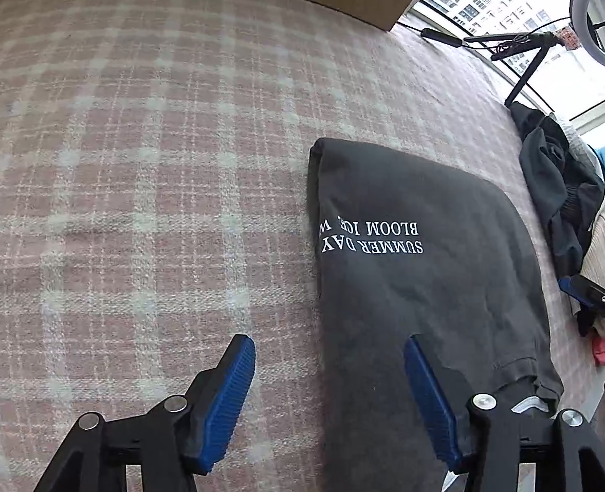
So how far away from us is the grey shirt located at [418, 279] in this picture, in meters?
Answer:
0.187 m
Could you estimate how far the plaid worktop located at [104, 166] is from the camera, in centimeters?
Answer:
14.0 cm
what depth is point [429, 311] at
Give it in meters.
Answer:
0.185 m
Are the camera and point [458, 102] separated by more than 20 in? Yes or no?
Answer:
no
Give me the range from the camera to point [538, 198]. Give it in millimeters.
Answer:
363 mm
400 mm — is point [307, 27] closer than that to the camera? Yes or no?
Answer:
yes
